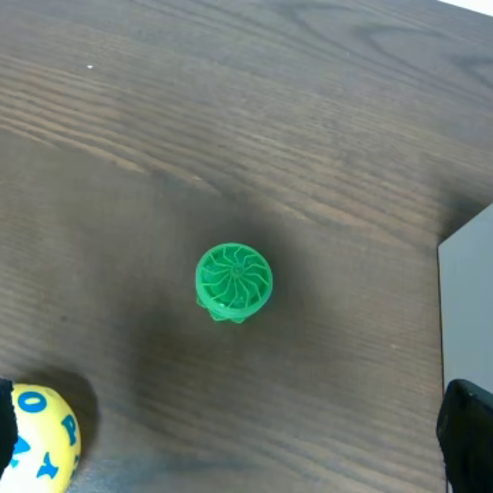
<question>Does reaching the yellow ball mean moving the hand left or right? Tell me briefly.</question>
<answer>The yellow ball is positioned to the gripper's left.</answer>
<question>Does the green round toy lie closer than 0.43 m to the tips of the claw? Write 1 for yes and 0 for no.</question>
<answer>1</answer>
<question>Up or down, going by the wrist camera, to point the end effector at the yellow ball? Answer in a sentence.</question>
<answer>Per the wrist feed, pointing the jaws at the yellow ball needs a move down.</answer>
